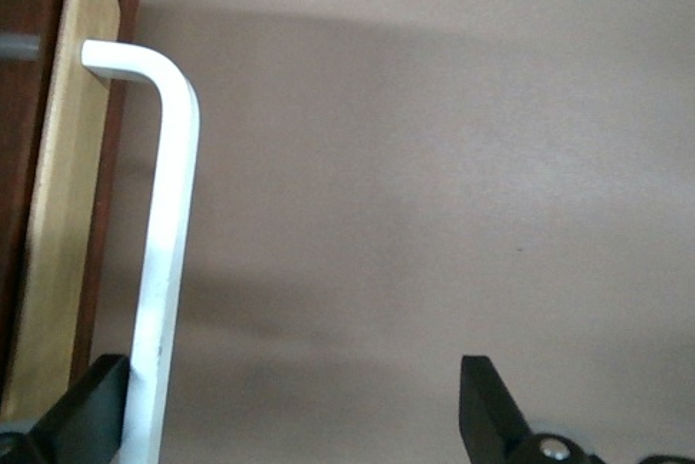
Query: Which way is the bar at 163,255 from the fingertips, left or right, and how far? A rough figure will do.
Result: left by 3 centimetres
